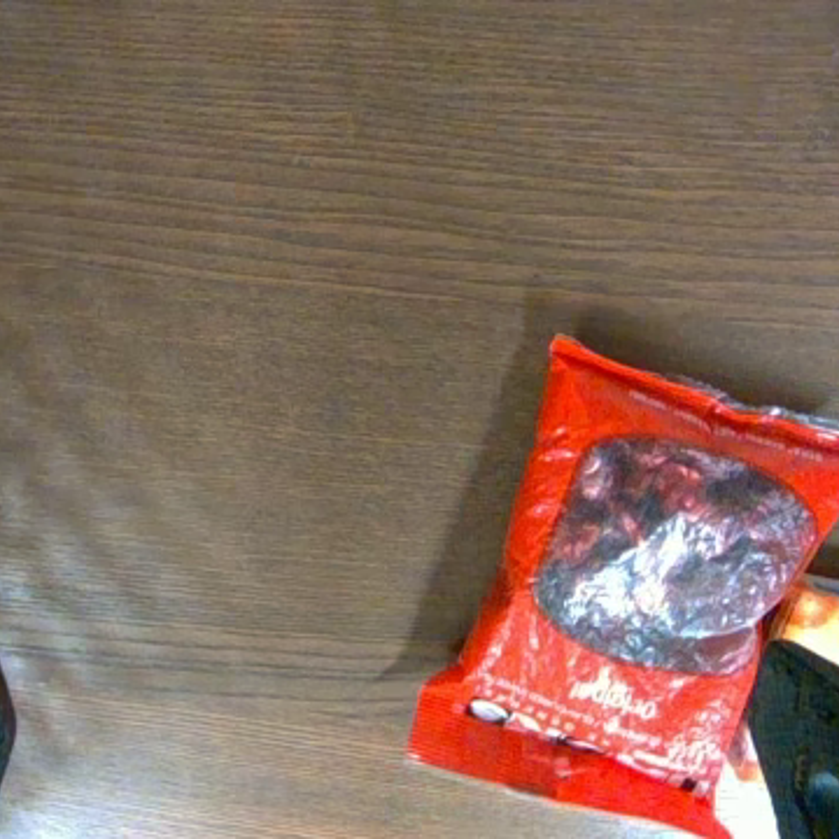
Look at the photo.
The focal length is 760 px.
Prompt: How far must the jaws travel forward to reach the level of the red snack bag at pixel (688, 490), in metres? Digits only.
Response: 0.141

Prompt: The red snack bag, relative to the gripper: left side or right side?
Response: right

